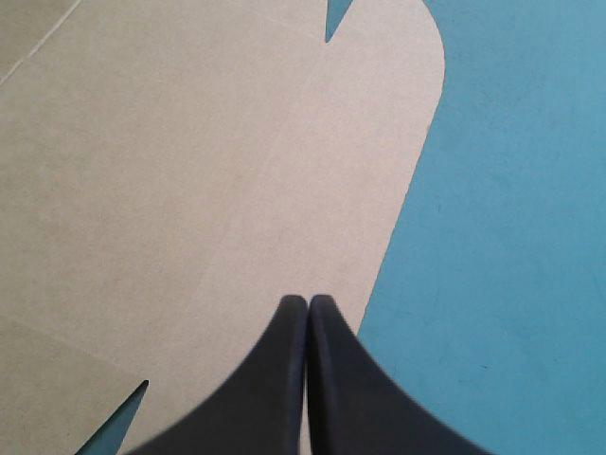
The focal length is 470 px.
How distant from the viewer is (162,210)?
0.299 meters

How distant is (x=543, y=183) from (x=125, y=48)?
32.2cm

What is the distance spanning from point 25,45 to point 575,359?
0.426m

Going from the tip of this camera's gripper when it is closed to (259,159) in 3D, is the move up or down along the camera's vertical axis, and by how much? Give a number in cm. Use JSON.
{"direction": "up", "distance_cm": 6.4}

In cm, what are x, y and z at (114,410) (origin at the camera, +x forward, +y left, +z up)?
(24.8, 9.9, -10.8)

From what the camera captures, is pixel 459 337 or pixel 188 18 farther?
pixel 188 18

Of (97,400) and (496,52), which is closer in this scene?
(97,400)

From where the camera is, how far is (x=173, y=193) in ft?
1.000

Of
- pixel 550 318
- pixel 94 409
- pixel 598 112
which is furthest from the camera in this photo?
pixel 598 112

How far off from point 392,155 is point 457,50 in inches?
4.85

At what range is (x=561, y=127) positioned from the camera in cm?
37.0

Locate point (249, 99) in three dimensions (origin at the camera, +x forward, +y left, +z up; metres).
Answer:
(0.344, 0.039, 0.078)

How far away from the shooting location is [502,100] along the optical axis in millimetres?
374

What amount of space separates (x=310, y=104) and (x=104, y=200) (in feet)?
0.518

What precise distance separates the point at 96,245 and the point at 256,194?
4.05 inches

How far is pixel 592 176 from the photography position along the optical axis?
0.355 metres

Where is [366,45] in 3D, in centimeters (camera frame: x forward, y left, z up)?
(38.0, -5.3, 12.9)

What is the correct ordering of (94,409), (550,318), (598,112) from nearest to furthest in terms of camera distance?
(94,409), (550,318), (598,112)

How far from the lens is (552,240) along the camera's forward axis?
328 millimetres

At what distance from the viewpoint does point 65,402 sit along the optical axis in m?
0.247

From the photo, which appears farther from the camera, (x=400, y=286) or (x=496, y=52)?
(x=496, y=52)

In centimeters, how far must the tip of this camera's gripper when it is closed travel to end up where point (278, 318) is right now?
2.2

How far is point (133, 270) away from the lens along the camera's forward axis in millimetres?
281

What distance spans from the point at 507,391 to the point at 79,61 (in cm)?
35.8

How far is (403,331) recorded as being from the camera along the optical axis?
0.289 metres

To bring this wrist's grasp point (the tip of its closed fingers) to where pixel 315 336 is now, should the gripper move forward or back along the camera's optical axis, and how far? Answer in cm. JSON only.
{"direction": "back", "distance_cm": 2.6}

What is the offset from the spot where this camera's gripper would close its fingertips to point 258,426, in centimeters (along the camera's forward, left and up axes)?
(-5.7, 0.7, 0.1)
